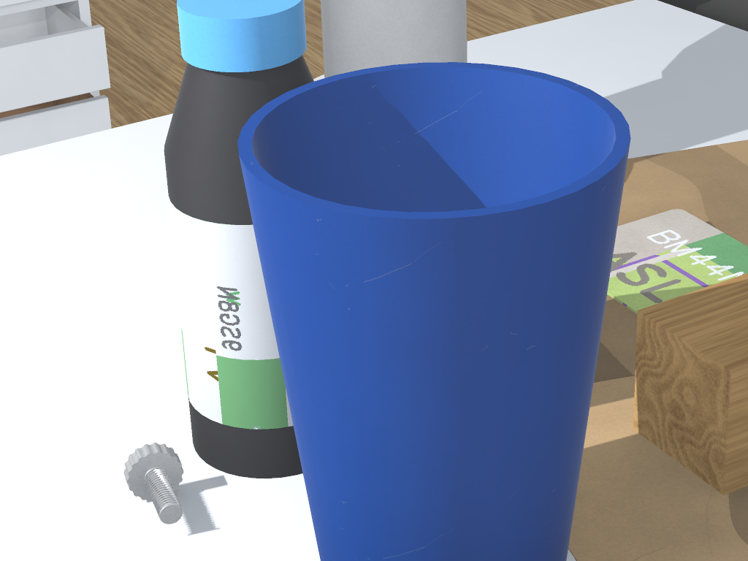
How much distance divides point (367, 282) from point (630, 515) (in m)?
0.125

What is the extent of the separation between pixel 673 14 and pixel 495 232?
0.437 m

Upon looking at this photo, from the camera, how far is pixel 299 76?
437 millimetres

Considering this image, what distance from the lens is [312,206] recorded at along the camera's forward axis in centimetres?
35.7

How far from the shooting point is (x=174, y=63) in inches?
102.31

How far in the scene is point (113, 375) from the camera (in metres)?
0.522

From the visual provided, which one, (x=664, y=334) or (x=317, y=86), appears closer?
(x=317, y=86)

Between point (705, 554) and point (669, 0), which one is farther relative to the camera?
point (669, 0)

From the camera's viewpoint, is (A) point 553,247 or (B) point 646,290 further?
(B) point 646,290

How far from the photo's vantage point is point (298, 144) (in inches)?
16.16

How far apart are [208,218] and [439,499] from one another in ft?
0.315

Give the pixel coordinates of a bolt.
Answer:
[156,478]

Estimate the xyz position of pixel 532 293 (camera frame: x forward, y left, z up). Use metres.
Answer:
(0.365, -0.032, -0.003)

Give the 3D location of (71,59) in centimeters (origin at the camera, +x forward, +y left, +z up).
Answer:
(218.6, 35.9, 26.2)

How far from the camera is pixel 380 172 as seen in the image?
1.399ft

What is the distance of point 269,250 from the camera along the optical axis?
378 mm

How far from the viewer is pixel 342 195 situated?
424mm

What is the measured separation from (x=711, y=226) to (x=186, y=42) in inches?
8.72
